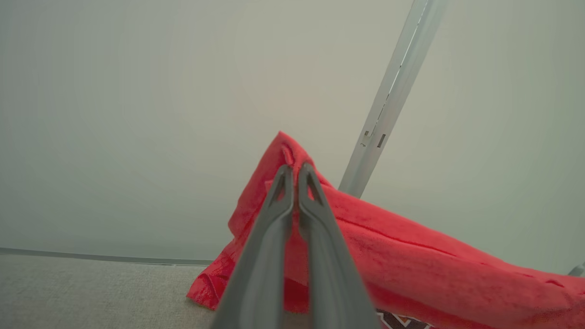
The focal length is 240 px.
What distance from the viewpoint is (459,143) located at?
58.0cm

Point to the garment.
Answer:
[413,261]

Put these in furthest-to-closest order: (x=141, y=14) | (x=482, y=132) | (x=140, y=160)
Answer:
(x=482, y=132) > (x=140, y=160) > (x=141, y=14)

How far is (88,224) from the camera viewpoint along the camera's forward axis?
18.91 inches

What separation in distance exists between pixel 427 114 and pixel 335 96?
23.4 centimetres

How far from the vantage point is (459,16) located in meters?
0.457

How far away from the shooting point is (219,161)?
48.6cm

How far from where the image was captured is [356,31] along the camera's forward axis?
16.98 inches

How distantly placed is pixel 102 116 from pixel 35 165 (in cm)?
17.1

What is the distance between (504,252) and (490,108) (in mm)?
510

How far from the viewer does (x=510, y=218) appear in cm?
69.2

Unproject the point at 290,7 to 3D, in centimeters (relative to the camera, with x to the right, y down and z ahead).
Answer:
(-0.4, -27.0, 39.2)

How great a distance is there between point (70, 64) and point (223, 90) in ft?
0.816

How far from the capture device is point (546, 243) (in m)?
0.737

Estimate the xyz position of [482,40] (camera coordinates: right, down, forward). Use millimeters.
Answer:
(405, -264, 482)

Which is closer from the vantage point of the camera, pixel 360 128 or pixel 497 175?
pixel 360 128

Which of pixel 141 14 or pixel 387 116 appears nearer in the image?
pixel 141 14

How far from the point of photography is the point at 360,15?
42.0cm
